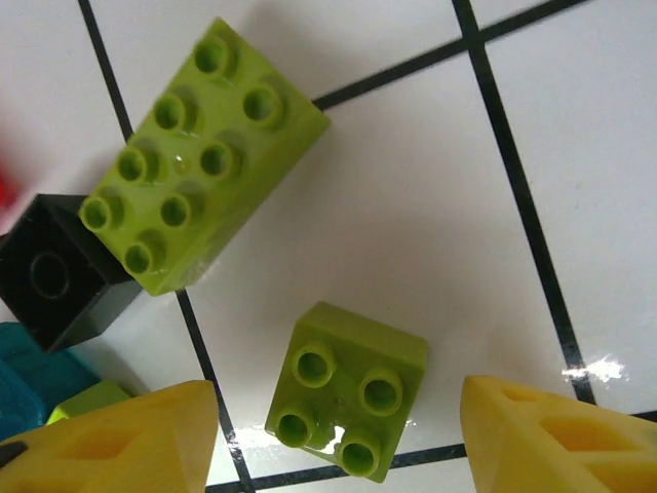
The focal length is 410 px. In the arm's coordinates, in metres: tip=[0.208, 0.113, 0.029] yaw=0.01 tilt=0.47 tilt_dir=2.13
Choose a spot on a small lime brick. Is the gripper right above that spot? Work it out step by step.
Small lime brick: at (347, 390)
Going straight down, the gripper lands at: (338, 398)
Gap right in the image ≈ 0.002 m
Gap up in the image ≈ 0.002 m
Image right, in the arm's axes = (cos(yaw), sin(yaw)) = (cos(0.01), sin(0.01)) = (1.000, 0.010)
Image up, in the arm's axes = (-sin(yaw), cos(yaw)) = (-0.010, 1.000)
Move = gap right · image right + gap up · image up = 0.002 · (1.000, 0.010) + 0.002 · (-0.010, 1.000) = (0.002, 0.002) m
Target = tip + move = (0.208, 0.113) + (0.002, 0.002) = (0.210, 0.115) m
Length of the move = √(0.002² + 0.002²) = 0.003 m
Lined up (within 0.02 m)? 0.003 < 0.02, so yes
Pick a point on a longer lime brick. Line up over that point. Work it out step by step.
Longer lime brick: at (195, 154)
Going straight down, the gripper lands at: (338, 398)
Gap right in the image ≈ -0.033 m
Gap up in the image ≈ 0.058 m
Image right, in the arm's axes = (cos(yaw), sin(yaw)) = (cos(0.01), sin(0.01)) = (1.000, 0.010)
Image up, in the arm's axes = (-sin(yaw), cos(yaw)) = (-0.010, 1.000)
Move = gap right · image right + gap up · image up = -0.033 · (1.000, 0.010) + 0.058 · (-0.010, 1.000) = (-0.034, 0.058) m
Target = tip + move = (0.208, 0.113) + (-0.034, 0.058) = (0.174, 0.171) m
Length of the move = √((-0.034)² + 0.058²) = 0.067 m
Lined up before moving (within 0.02 m)? 0.067 ≥ 0.02, so no
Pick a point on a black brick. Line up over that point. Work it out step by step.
Black brick: at (56, 282)
Going straight down, the gripper lands at: (338, 398)
Gap right in the image ≈ -0.078 m
Gap up in the image ≈ 0.027 m
Image right, in the arm's axes = (cos(yaw), sin(yaw)) = (cos(0.01), sin(0.01)) = (1.000, 0.010)
Image up, in the arm's axes = (-sin(yaw), cos(yaw)) = (-0.010, 1.000)
Move = gap right · image right + gap up · image up = -0.078 · (1.000, 0.010) + 0.027 · (-0.010, 1.000) = (-0.078, 0.026) m
Target = tip + move = (0.208, 0.113) + (-0.078, 0.026) = (0.130, 0.139) m
Length of the move = √((-0.078)² + 0.026²) = 0.082 m
Lined up before moving (within 0.02 m)? 0.082 ≥ 0.02, so no
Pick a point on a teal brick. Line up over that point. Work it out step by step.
Teal brick: at (31, 375)
Going straight down, the gripper lands at: (338, 398)
Gap right in the image ≈ -0.093 m
Gap up in the image ≈ -0.001 m
Image right, in the arm's axes = (cos(yaw), sin(yaw)) = (cos(0.01), sin(0.01)) = (1.000, 0.010)
Image up, in the arm's axes = (-sin(yaw), cos(yaw)) = (-0.010, 1.000)
Move = gap right · image right + gap up · image up = -0.093 · (1.000, 0.010) + (-0.001) · (-0.010, 1.000) = (-0.093, -0.002) m
Target = tip + move = (0.208, 0.113) + (-0.093, -0.002) = (0.115, 0.111) m
Length of the move = √((-0.093)² + (-0.002)²) = 0.093 m
Lined up before moving (within 0.02 m)? 0.093 ≥ 0.02, so no
